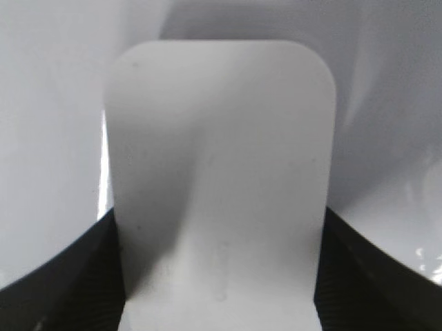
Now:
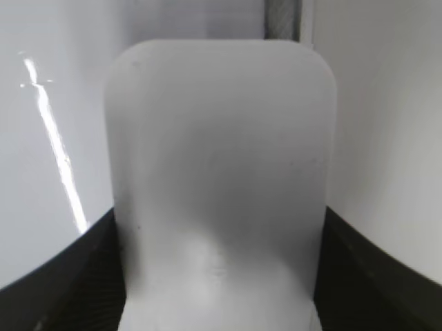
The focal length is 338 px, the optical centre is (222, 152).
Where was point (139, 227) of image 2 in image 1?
moved
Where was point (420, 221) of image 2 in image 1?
out of view
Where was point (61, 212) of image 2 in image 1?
out of view
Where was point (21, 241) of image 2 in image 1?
out of view
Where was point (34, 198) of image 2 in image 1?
out of view
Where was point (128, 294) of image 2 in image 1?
moved
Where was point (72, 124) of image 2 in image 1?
out of view
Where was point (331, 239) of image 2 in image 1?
on the gripper
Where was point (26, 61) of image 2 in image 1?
out of view
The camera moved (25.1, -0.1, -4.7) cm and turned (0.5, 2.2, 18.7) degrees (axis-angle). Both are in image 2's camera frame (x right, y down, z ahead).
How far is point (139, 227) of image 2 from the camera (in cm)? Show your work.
Same point in image 1: it moved, so can't triangulate
Depth ≈ 9.9 cm
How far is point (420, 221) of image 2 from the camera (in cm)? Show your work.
Same point in image 1: out of view, so can't triangulate
Depth ≈ 17.9 cm
